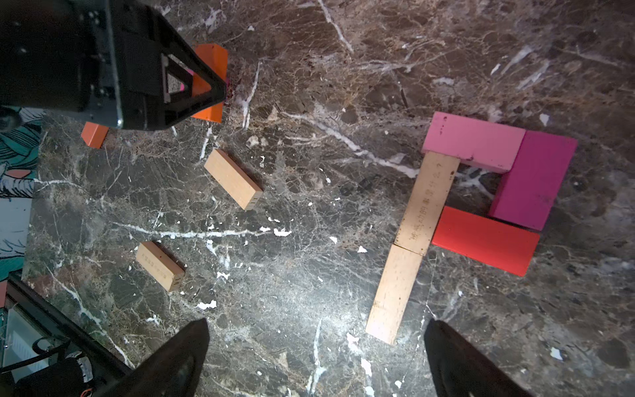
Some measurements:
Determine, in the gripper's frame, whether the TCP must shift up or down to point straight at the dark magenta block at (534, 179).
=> Up.
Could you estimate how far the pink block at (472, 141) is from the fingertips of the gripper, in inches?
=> 6.5in.
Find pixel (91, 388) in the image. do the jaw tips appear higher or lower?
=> Higher.
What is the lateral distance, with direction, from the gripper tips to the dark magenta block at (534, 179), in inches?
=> 5.9in right.
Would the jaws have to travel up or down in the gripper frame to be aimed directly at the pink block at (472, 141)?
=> Up.
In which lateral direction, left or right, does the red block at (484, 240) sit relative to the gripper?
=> Right.
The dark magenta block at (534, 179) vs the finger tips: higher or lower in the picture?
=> Higher.
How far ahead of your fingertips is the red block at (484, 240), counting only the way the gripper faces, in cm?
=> 7.2cm.
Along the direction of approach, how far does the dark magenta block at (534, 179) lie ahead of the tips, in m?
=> 0.082m.
